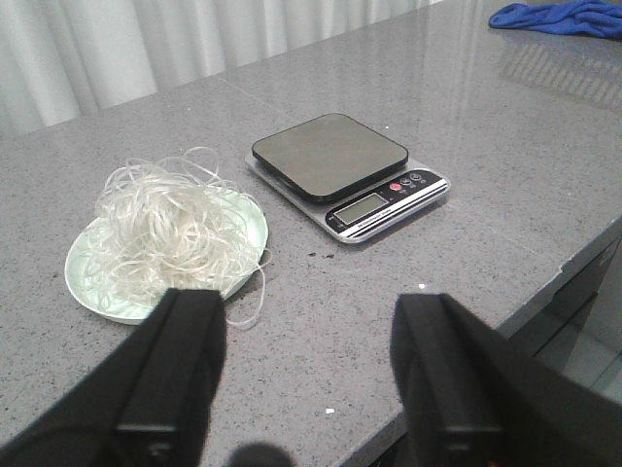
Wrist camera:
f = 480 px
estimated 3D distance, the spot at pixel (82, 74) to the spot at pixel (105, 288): 46.2 cm
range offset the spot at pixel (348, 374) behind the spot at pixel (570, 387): 27.5 cm
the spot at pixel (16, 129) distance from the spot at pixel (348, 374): 63.1 cm
